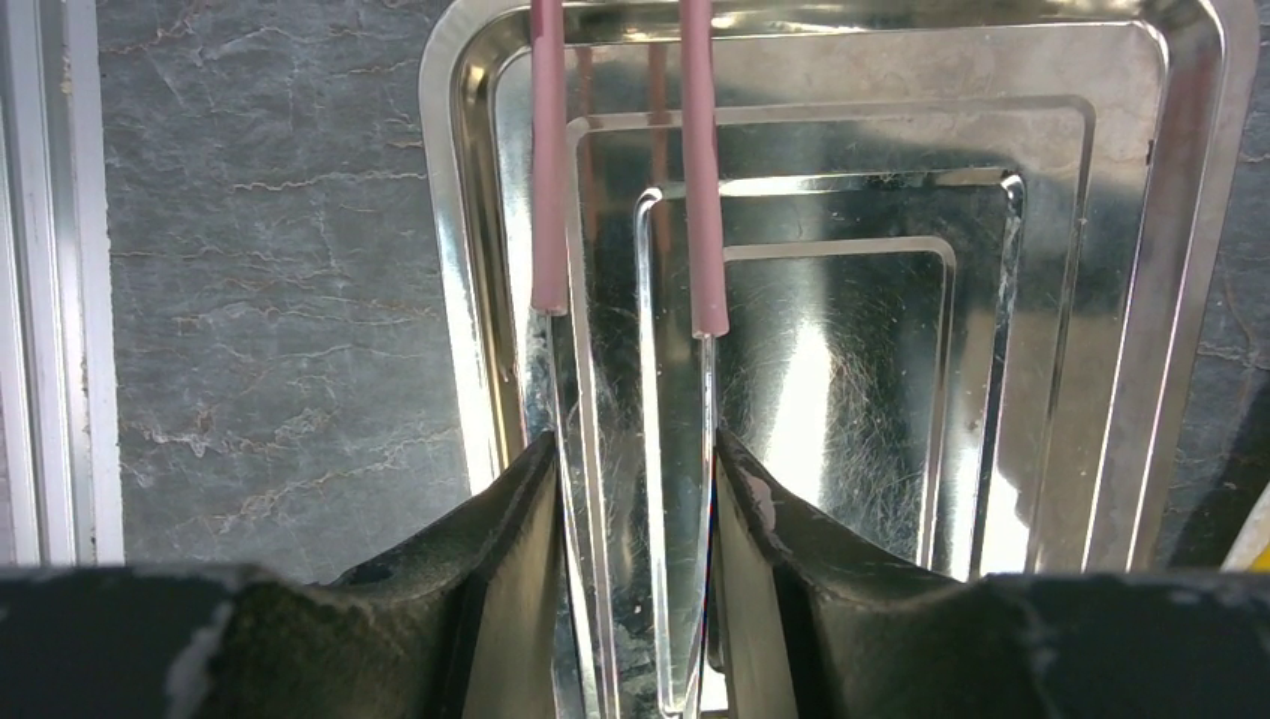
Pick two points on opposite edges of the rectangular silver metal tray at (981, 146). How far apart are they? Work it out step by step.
Real size ≈ 26.2 cm
Edges: (454, 358), (1191, 358)
Size in the image = 1191 - 454 = 737 px
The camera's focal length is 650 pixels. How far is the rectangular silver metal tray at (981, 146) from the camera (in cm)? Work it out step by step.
Distance = focal length · real size / size in the image = 650 · 26.2 / 737 = 23.1 cm
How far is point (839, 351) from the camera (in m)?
0.23
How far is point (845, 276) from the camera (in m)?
0.23
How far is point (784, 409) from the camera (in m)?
0.24
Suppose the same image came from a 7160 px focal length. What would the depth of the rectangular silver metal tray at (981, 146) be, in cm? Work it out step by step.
Distance = focal length · real size / size in the image = 7160 · 26.2 / 737 = 254.5 cm
